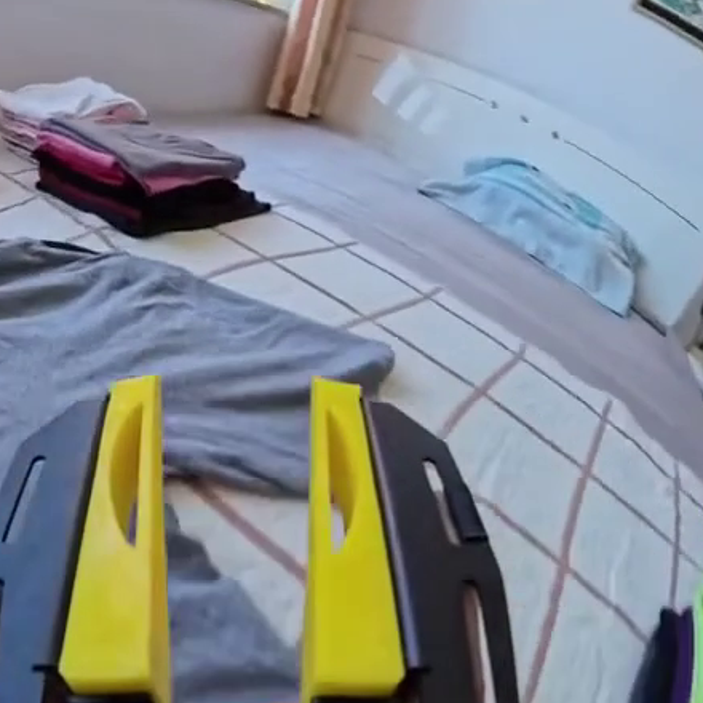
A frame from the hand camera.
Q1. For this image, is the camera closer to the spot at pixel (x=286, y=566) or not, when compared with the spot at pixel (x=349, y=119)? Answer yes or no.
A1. yes

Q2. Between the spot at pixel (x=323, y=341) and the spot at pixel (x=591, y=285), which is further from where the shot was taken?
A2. the spot at pixel (x=591, y=285)

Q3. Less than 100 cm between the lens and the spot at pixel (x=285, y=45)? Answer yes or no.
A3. no

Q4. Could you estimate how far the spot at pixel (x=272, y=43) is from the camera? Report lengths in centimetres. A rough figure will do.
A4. 173 cm

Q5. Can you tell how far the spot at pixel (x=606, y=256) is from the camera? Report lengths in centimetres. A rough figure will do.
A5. 144 cm

